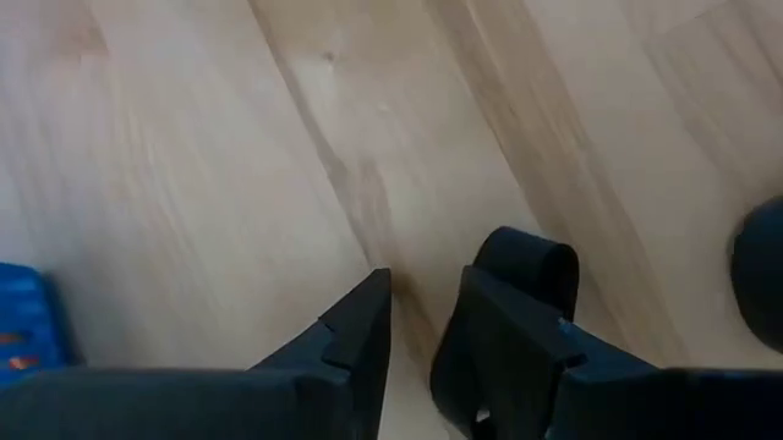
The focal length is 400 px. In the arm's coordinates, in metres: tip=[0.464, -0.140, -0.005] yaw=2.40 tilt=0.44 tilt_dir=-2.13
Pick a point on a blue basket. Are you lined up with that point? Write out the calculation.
Blue basket: pixel (31, 336)
Spot straight below the gripper: (431, 293)
Offset right in the picture: about -0.114 m
Offset up in the picture: about -0.012 m
Picture right, in the arm's axes = (cos(yaw), sin(yaw)) = (cos(2.40), sin(2.40)) = (-0.737, 0.675)
Picture up, in the arm's axes = (-sin(yaw), cos(yaw)) = (-0.675, -0.737)
Move = offset right * picture right + offset up * picture up = -0.114 * (-0.737, 0.675) + (-0.012) * (-0.675, -0.737) = (0.092, -0.068) m
Target = tip + move = (0.464, -0.140) + (0.092, -0.068) = (0.556, -0.208) m
Length of the move = sqrt(0.092^2 + (-0.068)^2) = 0.114 m
Lined up (within 0.02 m)? 0.114 >= 0.02, so no
